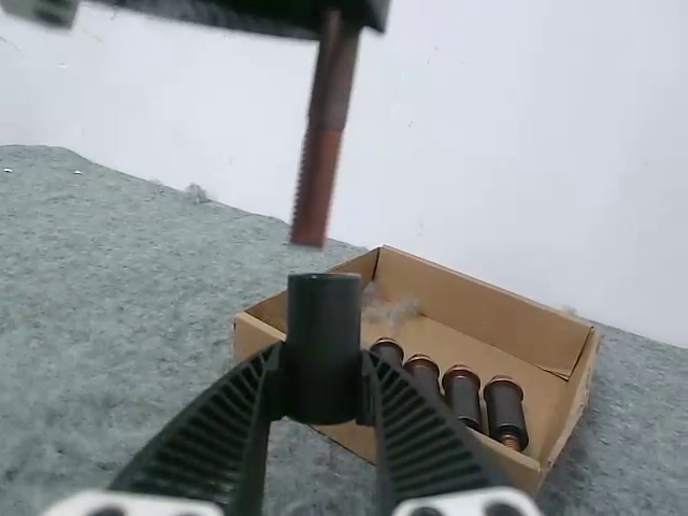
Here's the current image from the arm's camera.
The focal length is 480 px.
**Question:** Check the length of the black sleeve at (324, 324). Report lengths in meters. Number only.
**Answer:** 0.038

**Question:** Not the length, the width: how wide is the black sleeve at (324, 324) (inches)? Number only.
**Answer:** 0.8

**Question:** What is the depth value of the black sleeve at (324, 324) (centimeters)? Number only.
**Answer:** 12.5

